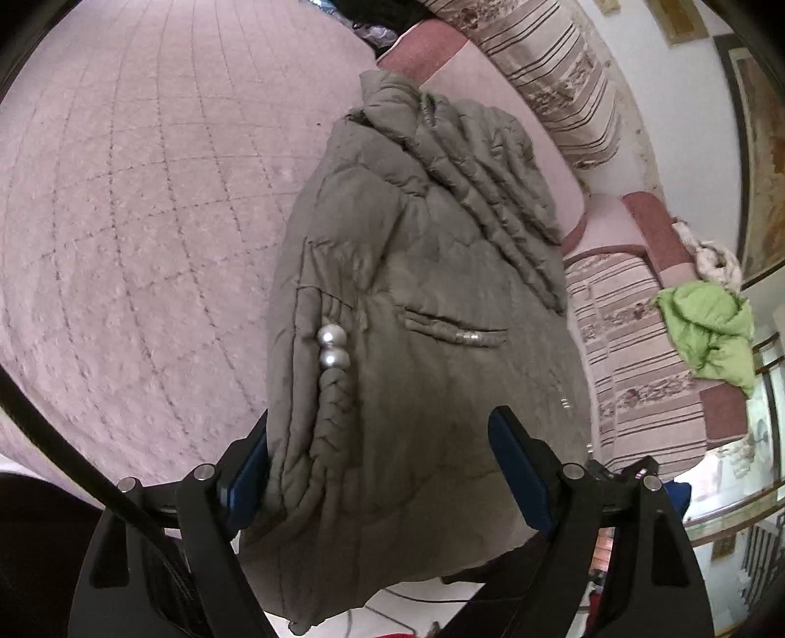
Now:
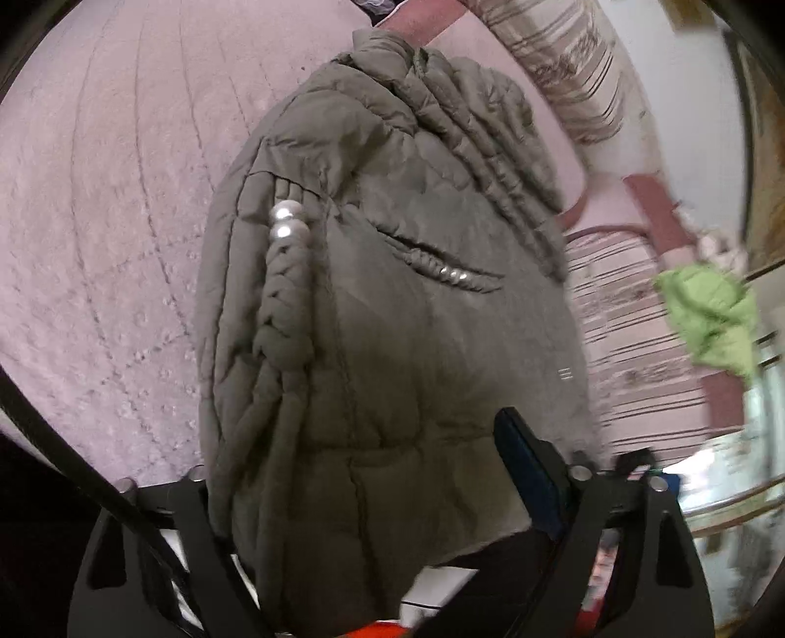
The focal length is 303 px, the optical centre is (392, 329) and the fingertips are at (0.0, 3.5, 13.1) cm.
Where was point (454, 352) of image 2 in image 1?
[466, 407]
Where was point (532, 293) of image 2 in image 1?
[535, 333]
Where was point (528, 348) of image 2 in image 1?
[532, 387]
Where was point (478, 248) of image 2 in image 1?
[487, 306]
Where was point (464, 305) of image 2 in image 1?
[475, 362]
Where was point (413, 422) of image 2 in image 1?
[429, 474]
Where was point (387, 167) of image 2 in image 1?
[408, 241]
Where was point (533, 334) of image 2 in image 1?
[536, 374]
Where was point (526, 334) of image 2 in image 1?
[530, 375]
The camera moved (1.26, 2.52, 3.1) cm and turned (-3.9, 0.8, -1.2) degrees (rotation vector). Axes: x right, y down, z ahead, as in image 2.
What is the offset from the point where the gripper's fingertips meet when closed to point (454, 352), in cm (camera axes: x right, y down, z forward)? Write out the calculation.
Same point in image 1: (466, 407)
Lens distortion: too large to triangulate
Estimated depth ≈ 16.1 cm
Right of the camera = (x − centre x) × depth / focal length = (454 − 392) × 16.1 / 303 = 3.3 cm
Down from the camera = (y − centre y) × depth / focal length = (352 − 329) × 16.1 / 303 = 1.2 cm
Offset = (right, down, depth) − fingertips = (3.3, 1.2, 16.1) − (0.0, 3.5, 13.1) = (3.3, -2.3, 3.0) cm
Would the fingertips close on that exact spot? no
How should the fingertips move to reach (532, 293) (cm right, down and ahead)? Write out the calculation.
Same point in image 1: (535, 333)
Lens distortion: too large to triangulate
Estimated depth ≈ 31.6 cm
Right of the camera ≈ 15.9 cm
Down from the camera ≈ -4.0 cm
Offset = (right, down, depth) − fingertips = (15.9, -4.0, 31.6) − (0.0, 3.5, 13.1) = (15.9, -7.5, 18.5) cm
Would the fingertips close on that exact spot? no
